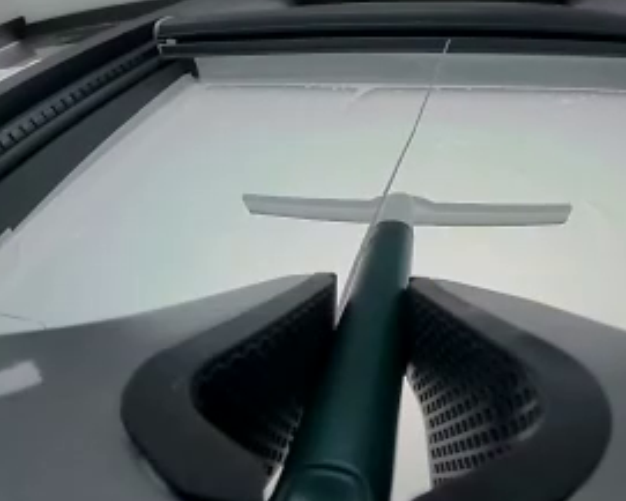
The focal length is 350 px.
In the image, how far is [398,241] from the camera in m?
0.142

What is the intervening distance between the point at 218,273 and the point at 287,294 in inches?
6.53

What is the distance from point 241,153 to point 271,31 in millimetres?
171

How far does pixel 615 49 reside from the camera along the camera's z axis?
0.865 ft

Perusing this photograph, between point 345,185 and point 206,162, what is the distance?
15.2cm

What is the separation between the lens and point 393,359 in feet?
0.355

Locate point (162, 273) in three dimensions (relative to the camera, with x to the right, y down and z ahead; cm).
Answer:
(-11.1, 2.1, 26.8)

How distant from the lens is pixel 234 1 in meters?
0.626

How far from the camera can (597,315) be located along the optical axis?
0.600 ft

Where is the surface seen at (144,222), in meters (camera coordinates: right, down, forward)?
(-0.147, -0.017, 0.307)

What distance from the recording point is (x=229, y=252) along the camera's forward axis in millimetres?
273

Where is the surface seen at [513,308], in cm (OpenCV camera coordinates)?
(5.1, 1.8, 8.6)

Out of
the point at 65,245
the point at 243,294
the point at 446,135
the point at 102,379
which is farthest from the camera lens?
the point at 446,135

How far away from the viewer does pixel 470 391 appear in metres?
0.084

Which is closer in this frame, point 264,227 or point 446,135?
point 264,227

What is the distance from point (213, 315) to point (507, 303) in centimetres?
7.5

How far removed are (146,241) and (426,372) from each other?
0.252 meters

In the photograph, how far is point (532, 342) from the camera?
0.225ft

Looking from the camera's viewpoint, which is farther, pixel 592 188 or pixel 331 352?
pixel 592 188

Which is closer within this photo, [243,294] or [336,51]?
[243,294]

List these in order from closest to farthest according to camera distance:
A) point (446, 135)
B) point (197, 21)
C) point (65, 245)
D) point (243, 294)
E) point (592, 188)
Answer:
point (243, 294) < point (592, 188) < point (65, 245) < point (446, 135) < point (197, 21)

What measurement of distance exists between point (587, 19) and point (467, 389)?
43.3 cm

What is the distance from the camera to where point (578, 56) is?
0.286 meters
